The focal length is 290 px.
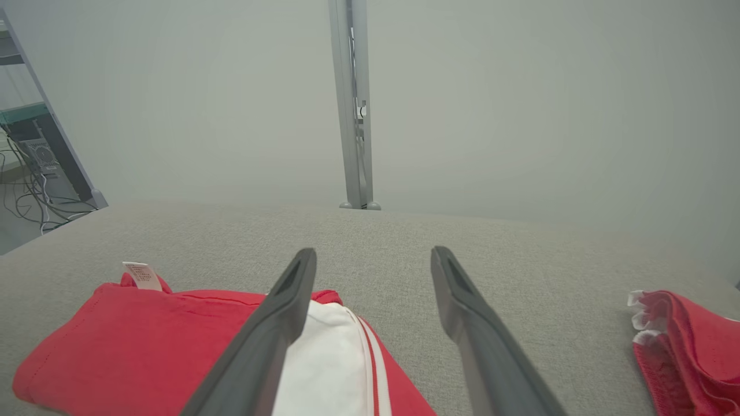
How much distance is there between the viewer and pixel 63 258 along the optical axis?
0.395 meters

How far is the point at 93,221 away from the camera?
505mm

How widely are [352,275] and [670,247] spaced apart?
0.451m

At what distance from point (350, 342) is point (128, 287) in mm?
229

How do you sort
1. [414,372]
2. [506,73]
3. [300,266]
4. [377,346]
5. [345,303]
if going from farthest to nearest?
[506,73] > [345,303] > [414,372] > [377,346] > [300,266]

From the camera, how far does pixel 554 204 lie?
0.682 metres

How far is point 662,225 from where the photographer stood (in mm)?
640

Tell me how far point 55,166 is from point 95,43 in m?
0.960

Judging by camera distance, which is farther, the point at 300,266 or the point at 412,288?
the point at 412,288

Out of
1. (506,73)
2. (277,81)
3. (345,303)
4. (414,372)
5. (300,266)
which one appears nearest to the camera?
(300,266)

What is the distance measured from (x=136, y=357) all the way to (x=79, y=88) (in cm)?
105.8

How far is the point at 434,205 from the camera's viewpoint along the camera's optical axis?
2.517 feet

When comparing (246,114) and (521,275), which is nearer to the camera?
(521,275)

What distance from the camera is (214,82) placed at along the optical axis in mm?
721

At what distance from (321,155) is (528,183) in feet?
1.712

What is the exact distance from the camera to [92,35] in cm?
71.7

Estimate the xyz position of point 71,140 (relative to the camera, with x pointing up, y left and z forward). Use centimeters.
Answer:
(31.5, 101.8, 93.7)

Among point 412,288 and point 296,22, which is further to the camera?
point 296,22

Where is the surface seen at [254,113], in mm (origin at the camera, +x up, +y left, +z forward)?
(310, 299, 740)

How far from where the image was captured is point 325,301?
0.246 metres

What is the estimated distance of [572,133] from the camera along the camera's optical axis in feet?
1.951

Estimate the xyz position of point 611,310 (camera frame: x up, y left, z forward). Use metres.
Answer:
(-0.078, -0.242, 0.276)

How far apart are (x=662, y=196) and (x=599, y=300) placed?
1.800ft
